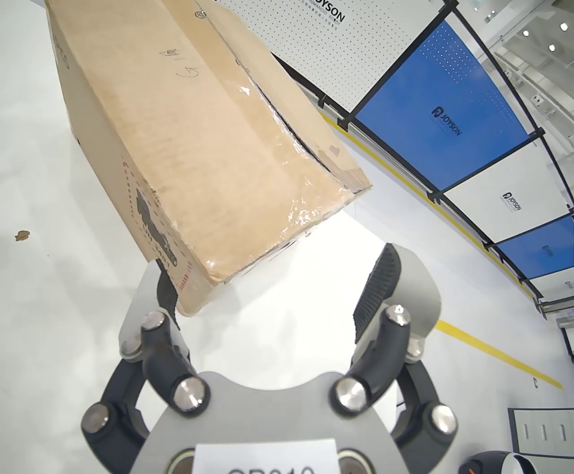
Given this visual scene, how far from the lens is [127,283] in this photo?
0.244 metres

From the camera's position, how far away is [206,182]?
0.502 ft

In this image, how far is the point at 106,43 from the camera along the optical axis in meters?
0.154

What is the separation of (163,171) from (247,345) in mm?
233

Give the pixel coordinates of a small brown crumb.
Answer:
(21, 235)

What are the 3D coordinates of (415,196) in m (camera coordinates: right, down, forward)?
(1.504, -0.450, 2.407)

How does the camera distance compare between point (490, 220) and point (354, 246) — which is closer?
point (354, 246)

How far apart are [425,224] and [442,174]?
72.0cm

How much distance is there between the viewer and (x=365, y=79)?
6.152 feet

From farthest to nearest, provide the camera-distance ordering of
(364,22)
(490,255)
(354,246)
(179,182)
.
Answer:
1. (490,255)
2. (364,22)
3. (354,246)
4. (179,182)

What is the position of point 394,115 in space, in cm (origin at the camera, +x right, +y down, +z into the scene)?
(110.0, -120.0, 206.3)

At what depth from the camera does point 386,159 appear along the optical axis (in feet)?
7.906

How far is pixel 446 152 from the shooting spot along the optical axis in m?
2.232

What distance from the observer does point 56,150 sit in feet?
0.854

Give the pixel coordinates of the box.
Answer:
(202,134)

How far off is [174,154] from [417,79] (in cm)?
245.1

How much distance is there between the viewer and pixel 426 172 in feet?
8.084

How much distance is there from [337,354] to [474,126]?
2.723m

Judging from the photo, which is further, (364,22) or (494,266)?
(494,266)
